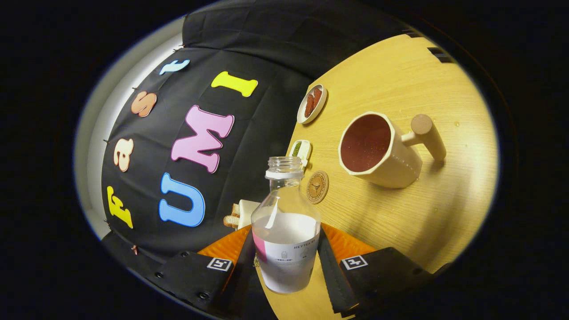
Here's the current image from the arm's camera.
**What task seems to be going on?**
A gripper seems to be picking up or moving an item near a table.

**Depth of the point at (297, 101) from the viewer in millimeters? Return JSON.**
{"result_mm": 849}

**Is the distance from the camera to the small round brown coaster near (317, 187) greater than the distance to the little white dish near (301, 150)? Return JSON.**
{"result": false}

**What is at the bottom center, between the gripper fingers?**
A clear bottle

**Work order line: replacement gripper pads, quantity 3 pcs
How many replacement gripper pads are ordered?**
The work order lists 3 pcs of replacement gripper pads.

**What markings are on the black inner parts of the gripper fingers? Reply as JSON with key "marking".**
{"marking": "black and white square tags"}

